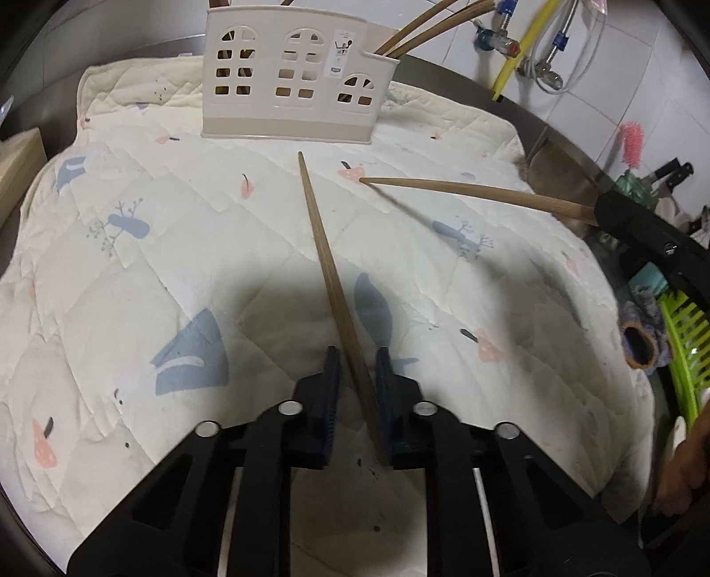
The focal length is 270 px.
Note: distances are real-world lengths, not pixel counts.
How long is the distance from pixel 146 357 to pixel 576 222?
1.639 feet

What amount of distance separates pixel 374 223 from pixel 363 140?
14.4 cm

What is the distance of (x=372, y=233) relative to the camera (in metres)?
0.18

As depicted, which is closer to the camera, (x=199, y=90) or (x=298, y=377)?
(x=298, y=377)

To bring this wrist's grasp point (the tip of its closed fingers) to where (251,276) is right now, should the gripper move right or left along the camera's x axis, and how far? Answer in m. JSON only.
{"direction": "left", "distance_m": 0.058}

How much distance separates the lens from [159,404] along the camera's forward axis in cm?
8.8

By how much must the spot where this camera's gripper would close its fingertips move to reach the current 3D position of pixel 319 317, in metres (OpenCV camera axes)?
(-0.019, -0.019, 0.007)

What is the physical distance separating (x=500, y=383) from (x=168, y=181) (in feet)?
0.91

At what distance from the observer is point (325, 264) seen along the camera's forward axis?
15.5cm

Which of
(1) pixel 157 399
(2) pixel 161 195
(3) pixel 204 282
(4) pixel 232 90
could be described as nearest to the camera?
(1) pixel 157 399

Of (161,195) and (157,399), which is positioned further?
(161,195)

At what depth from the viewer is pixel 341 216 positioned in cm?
18.8

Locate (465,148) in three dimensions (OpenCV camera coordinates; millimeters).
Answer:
(174, -223, 375)

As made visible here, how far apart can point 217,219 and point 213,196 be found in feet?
0.09

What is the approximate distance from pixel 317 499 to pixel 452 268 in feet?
0.54

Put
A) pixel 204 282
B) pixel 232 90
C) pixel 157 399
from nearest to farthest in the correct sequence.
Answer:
pixel 157 399
pixel 204 282
pixel 232 90

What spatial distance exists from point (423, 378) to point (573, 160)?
374mm

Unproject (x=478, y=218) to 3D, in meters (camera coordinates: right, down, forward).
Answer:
(0.117, -0.067, 0.242)

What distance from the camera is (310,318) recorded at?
13.6 centimetres

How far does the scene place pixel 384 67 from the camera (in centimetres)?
20.3

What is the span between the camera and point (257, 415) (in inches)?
3.98

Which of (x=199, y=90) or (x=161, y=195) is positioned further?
(x=199, y=90)

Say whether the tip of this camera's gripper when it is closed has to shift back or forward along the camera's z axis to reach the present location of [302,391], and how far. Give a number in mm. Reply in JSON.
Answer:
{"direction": "back", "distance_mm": 40}

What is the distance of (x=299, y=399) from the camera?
0.09 metres

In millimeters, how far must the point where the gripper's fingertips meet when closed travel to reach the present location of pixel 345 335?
12

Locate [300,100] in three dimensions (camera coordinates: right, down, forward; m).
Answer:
(-0.055, -0.179, 0.216)

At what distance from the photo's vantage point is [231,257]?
0.478ft
